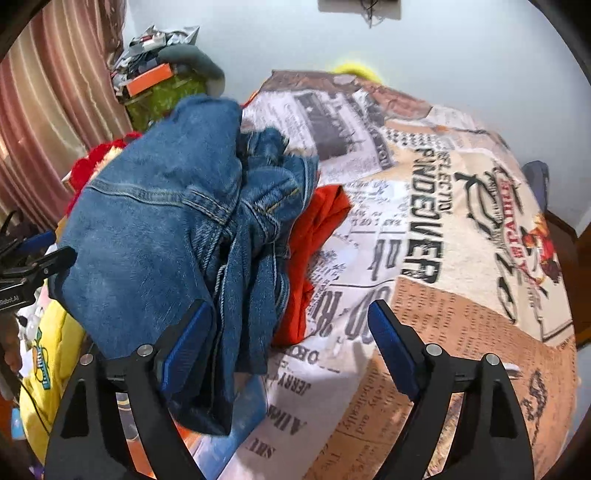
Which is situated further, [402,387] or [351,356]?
[351,356]

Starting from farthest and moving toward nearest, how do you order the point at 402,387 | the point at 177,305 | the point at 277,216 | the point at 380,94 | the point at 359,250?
the point at 380,94
the point at 359,250
the point at 277,216
the point at 177,305
the point at 402,387

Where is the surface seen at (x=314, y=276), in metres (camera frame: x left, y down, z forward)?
(-0.030, 0.037, 0.256)

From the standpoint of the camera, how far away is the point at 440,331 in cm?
16.1

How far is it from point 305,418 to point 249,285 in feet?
0.404

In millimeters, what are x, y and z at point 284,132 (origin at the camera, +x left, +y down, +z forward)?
(7, -203, 379)

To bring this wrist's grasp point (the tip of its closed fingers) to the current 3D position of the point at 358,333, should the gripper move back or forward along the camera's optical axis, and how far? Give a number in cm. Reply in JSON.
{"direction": "forward", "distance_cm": 5.6}

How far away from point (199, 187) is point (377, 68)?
1273 millimetres

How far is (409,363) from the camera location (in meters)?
0.062

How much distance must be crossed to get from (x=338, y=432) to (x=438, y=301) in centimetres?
14.6

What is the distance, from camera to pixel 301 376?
0.578ft

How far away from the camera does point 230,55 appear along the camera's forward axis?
1.048 meters

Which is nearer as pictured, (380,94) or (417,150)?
(417,150)

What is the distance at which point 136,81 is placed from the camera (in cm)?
80.6

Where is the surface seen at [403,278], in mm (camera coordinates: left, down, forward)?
(-113, 34, 202)

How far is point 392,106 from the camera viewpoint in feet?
1.401

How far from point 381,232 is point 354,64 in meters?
1.171

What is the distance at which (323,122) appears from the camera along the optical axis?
0.388 meters

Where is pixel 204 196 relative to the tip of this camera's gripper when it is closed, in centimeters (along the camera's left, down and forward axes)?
(5.3, -6.6, 0.3)

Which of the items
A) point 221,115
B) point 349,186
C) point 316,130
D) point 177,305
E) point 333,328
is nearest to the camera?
point 177,305

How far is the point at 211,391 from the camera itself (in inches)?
3.97

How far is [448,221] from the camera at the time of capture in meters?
0.227

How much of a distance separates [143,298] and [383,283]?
20.4 cm

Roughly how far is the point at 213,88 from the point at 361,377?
5.842ft

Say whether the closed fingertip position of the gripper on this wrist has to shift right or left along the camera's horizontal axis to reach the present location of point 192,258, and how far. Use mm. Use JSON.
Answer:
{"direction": "left", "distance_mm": 55}

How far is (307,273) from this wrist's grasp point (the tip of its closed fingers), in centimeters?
13.4

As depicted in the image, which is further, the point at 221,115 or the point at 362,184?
the point at 362,184
